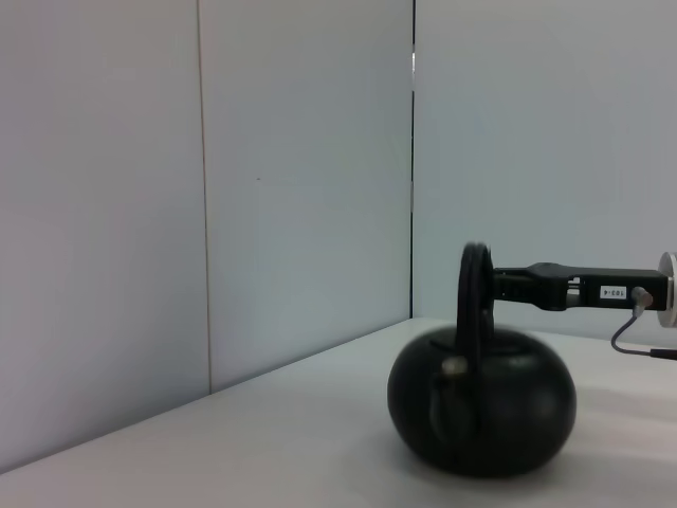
Could you work out the distance between the spot at (661, 52) and the spot at (324, 102) (cm)? Tell me briefly. Looks like 39.9 cm.
What's the range from the camera to the spot at (661, 52) (cm)? Tell me briefly. Close to 76.2 cm.
What's the camera's distance to the spot at (324, 102) (cm)? Answer in a sentence. I'd say 77.1 cm.
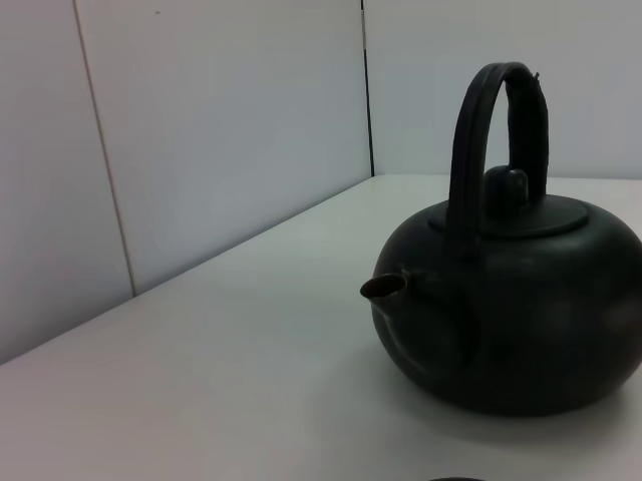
Could you work out the distance between the spot at (309, 193) and the spot at (345, 447) (cm)? Tell me briefly. Looks like 44.1 cm.
What's the range from the camera to the spot at (316, 462) (cm)? Tell me briefly. Close to 27.5 cm.
What's the camera's distance to the spot at (125, 93) (cm)? Answer in a sentence. I'd say 47.5 cm.
